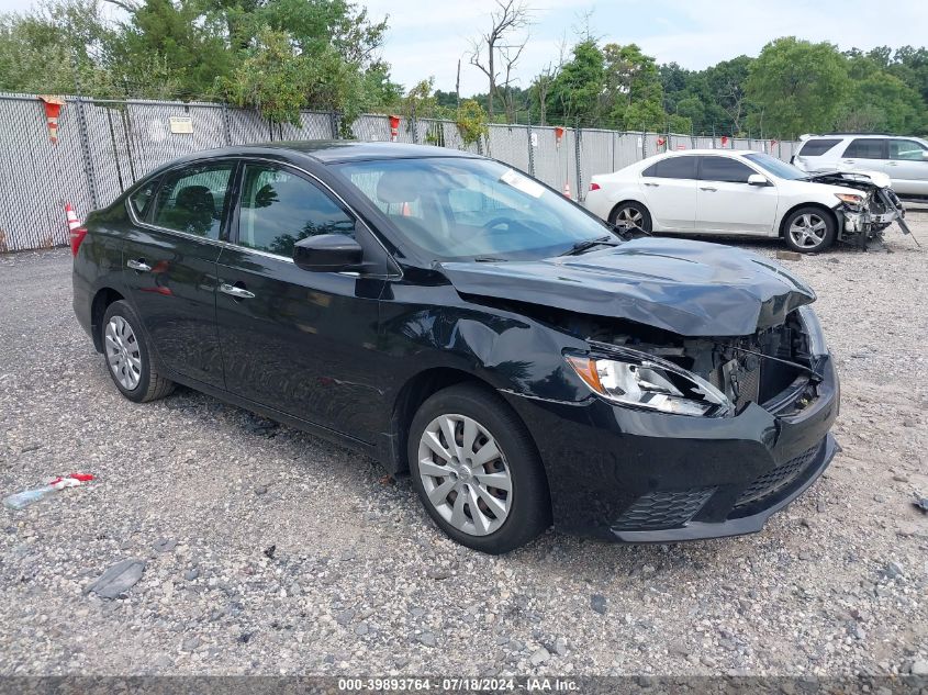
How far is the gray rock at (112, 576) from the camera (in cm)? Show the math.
Endpoints: (99, 597), (141, 560)
True span ~ 22.4 cm
Apparent span = sqrt((141 - 99)**2 + (597 - 560)**2) = 56 px
Focal length ~ 780 px
Depth = focal length * true span / apparent span = 780 * 22.4 / 56 = 312.0 cm
